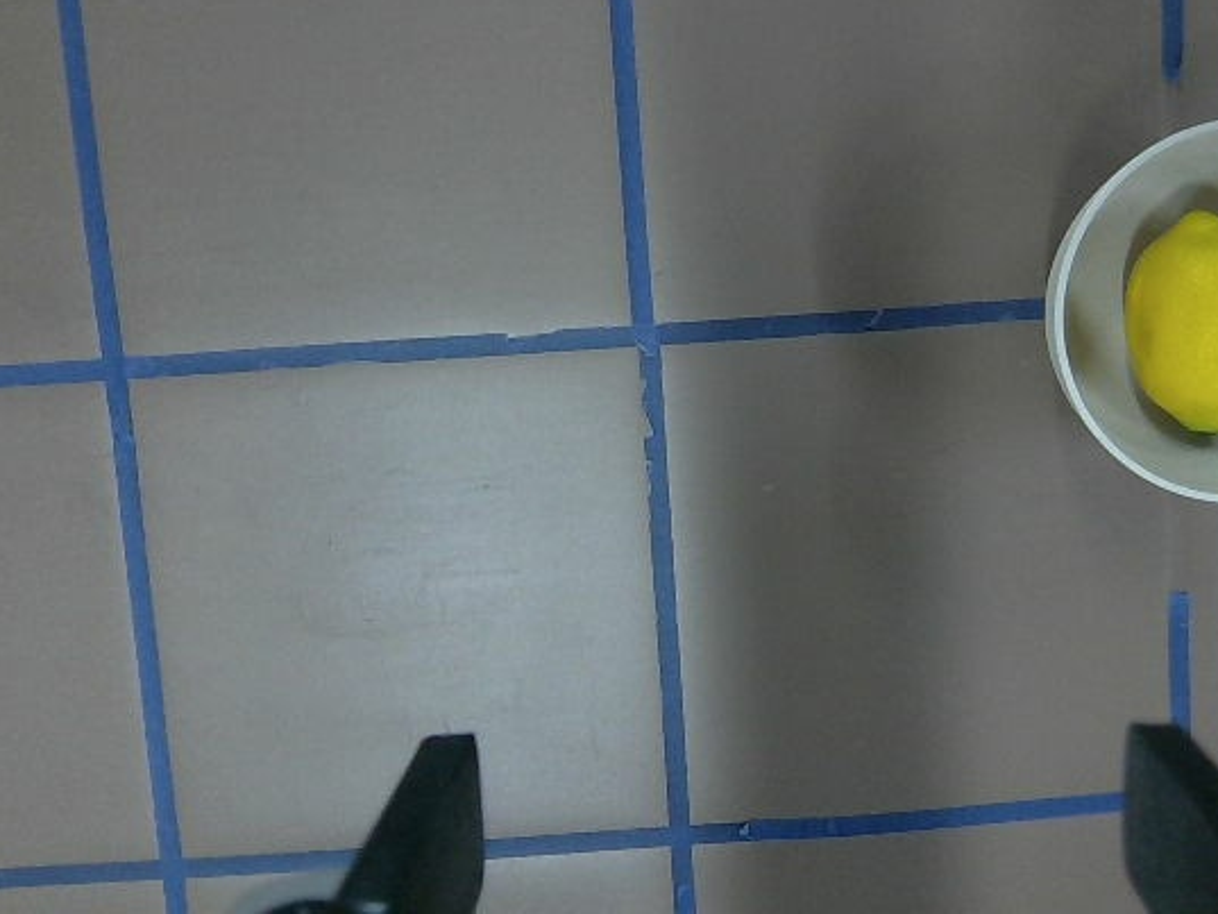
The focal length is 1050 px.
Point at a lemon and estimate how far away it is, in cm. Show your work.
Pixel: (1214, 318)
Opposite edges: (1212, 214), (1212, 432)
Size in pixels = 432 - 214 = 218 px
Actual size ~ 9.2 cm
Depth = focal length * actual size / size in pixels = 1050 * 9.2 / 218 = 44.3 cm
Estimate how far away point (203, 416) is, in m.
0.477
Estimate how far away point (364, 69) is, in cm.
46.3
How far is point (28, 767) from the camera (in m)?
0.492
